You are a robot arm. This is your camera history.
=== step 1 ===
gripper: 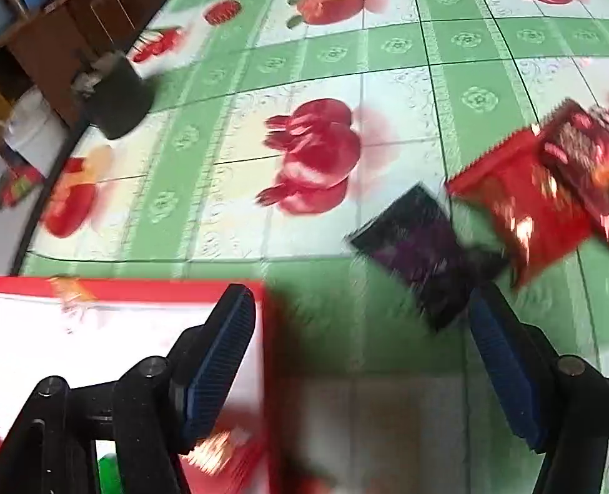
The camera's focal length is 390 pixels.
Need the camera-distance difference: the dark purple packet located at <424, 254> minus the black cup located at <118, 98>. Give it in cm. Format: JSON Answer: {"estimate_cm": -10.9}
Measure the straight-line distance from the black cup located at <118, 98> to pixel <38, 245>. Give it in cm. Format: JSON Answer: {"estimate_cm": 13.5}
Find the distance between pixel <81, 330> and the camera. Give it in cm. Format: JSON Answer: {"estimate_cm": 20.2}
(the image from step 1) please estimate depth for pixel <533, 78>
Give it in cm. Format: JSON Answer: {"estimate_cm": 19.8}
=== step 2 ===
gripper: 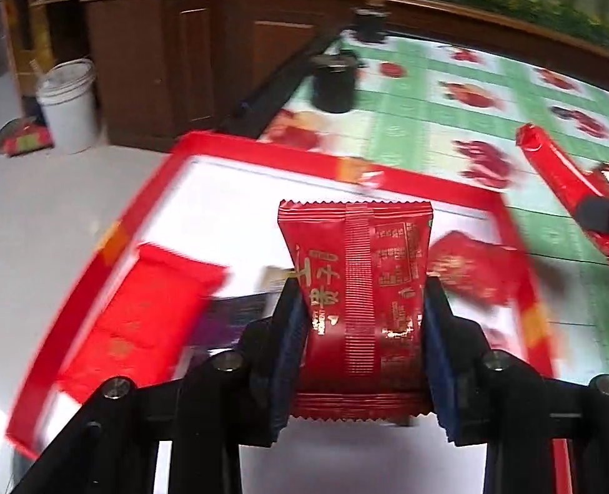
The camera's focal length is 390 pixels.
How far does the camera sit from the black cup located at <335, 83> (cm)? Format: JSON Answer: {"estimate_cm": 39.0}
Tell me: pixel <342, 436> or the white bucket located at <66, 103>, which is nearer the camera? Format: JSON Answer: {"estimate": "pixel <342, 436>"}
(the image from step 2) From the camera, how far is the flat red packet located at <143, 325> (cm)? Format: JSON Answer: {"estimate_cm": 18.9}
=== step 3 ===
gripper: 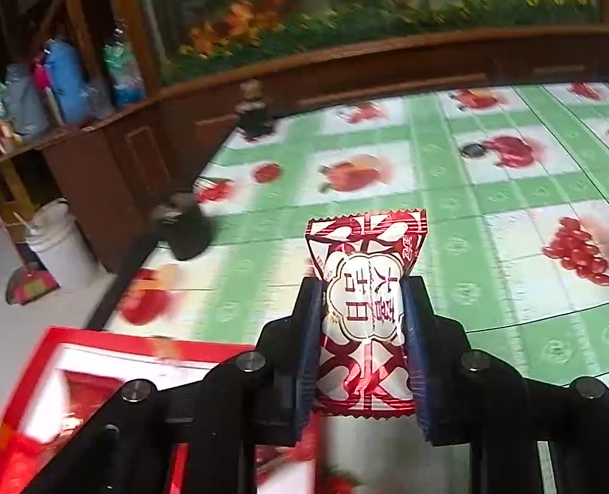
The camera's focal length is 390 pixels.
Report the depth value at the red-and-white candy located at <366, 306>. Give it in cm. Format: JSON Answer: {"estimate_cm": 11.2}
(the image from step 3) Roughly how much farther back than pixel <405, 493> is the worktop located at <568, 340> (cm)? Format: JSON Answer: {"estimate_cm": 3.6}
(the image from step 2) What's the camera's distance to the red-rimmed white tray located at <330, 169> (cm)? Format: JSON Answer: {"estimate_cm": 29.5}
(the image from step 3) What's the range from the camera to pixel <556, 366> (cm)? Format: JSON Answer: {"estimate_cm": 21.0}
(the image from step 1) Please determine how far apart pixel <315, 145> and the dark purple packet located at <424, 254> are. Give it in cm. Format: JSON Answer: {"estimate_cm": 10.1}
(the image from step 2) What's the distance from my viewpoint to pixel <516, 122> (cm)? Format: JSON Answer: {"estimate_cm": 42.9}
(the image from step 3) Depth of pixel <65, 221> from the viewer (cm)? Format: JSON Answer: {"estimate_cm": 163.8}
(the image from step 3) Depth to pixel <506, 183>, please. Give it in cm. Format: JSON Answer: {"estimate_cm": 37.3}
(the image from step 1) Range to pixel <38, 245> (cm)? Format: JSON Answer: {"estimate_cm": 25.7}
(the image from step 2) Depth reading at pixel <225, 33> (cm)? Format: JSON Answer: {"estimate_cm": 133.9}
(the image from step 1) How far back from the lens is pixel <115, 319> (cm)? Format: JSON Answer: {"estimate_cm": 19.9}
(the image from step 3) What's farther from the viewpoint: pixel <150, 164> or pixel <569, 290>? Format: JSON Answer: {"estimate": "pixel <150, 164>"}
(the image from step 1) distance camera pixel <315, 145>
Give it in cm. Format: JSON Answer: {"estimate_cm": 22.3}
